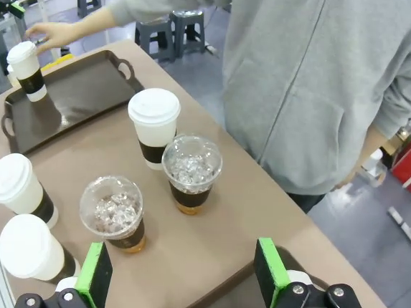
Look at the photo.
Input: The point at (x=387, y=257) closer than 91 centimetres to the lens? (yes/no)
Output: No
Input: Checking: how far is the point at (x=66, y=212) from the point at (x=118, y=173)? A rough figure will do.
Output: ~14 centimetres
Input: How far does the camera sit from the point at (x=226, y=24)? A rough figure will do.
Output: ~290 centimetres
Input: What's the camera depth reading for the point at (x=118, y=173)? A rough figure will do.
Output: ~54 centimetres
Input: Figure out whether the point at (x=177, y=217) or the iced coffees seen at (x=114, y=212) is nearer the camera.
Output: The iced coffees seen at (x=114, y=212)
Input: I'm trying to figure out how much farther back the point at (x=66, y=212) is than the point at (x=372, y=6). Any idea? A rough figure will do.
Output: ~19 centimetres
